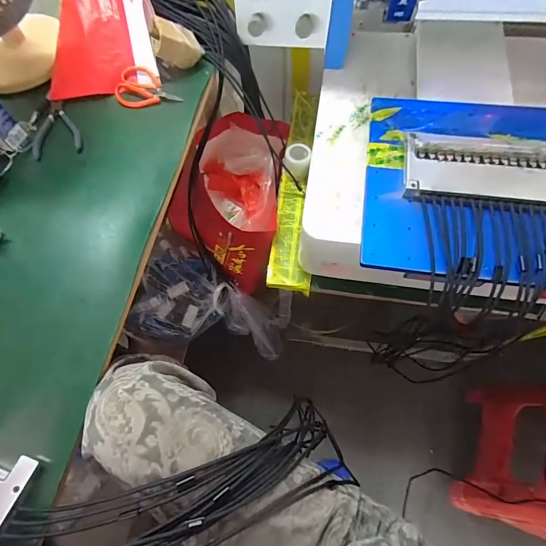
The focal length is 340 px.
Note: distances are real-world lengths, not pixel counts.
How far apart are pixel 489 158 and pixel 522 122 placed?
11.2 centimetres

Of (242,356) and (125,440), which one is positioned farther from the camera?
(242,356)

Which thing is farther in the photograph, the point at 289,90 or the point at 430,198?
the point at 289,90

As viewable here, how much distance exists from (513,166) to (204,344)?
2.479 ft

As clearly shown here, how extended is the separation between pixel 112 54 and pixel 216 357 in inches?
28.32

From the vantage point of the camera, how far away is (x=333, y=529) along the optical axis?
373 millimetres

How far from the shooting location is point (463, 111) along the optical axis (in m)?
0.573

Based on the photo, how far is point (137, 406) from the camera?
1.102 ft

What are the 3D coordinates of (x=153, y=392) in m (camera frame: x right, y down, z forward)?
(-0.128, 0.128, 0.348)

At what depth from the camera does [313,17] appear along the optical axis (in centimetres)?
60.4

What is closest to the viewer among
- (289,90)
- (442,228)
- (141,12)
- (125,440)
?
(125,440)

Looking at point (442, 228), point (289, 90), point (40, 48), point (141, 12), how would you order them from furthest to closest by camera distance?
1. point (289, 90)
2. point (40, 48)
3. point (141, 12)
4. point (442, 228)

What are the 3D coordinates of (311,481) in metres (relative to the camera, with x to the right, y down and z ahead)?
(0.043, 0.247, 0.396)

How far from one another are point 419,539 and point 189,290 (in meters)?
0.582

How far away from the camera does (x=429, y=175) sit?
1.600ft

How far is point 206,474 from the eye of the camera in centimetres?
33.4

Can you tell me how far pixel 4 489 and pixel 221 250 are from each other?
517 millimetres

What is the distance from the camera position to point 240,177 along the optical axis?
79.9 centimetres

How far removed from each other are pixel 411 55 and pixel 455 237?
0.419 m

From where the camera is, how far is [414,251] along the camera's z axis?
1.511 ft

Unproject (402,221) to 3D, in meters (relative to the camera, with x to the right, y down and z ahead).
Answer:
(0.170, -0.066, 0.482)

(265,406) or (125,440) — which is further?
(265,406)

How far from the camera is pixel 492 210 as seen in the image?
18.61 inches
